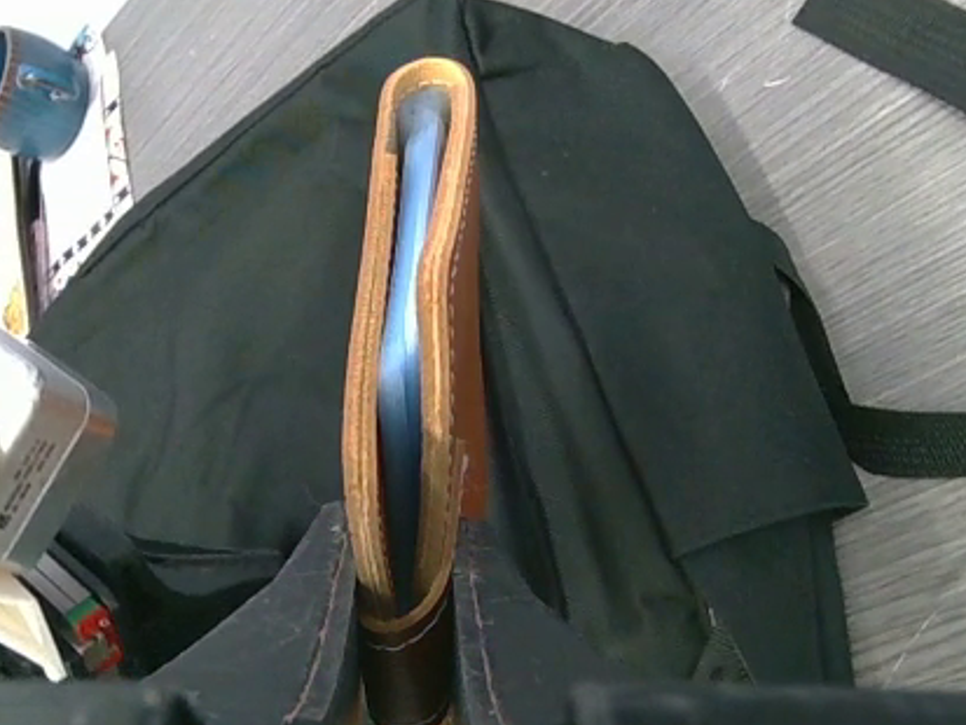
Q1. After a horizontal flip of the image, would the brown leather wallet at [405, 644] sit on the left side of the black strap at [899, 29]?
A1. No

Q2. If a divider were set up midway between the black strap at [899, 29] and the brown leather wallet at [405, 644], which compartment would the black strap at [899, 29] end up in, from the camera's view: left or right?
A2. Right

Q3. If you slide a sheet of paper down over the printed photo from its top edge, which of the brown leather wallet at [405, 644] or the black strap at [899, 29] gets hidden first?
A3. The black strap

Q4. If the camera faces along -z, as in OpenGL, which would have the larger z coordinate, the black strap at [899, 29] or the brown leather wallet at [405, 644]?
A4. The brown leather wallet

